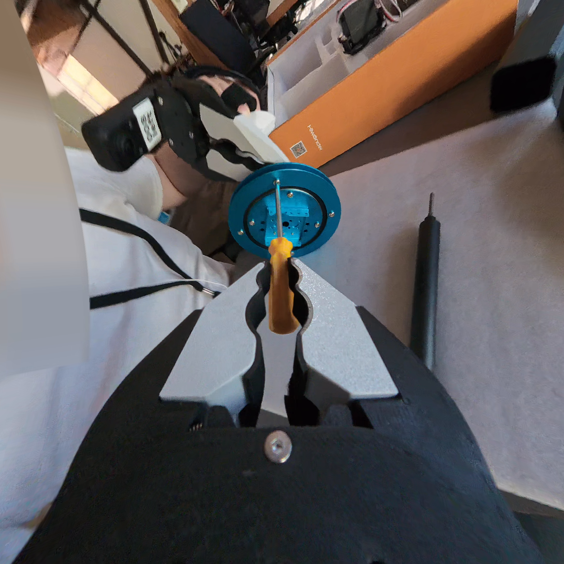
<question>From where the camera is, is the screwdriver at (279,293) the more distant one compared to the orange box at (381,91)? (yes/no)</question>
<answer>no</answer>
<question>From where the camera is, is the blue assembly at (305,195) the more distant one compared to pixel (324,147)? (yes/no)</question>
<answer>no</answer>
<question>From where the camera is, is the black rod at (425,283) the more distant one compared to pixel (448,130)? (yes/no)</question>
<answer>no</answer>
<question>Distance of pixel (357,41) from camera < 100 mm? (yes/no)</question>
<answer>no</answer>
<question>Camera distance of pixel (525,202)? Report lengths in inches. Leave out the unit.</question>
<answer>7.5</answer>
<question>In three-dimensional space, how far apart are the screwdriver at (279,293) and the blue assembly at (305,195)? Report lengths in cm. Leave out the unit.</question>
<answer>13.7</answer>
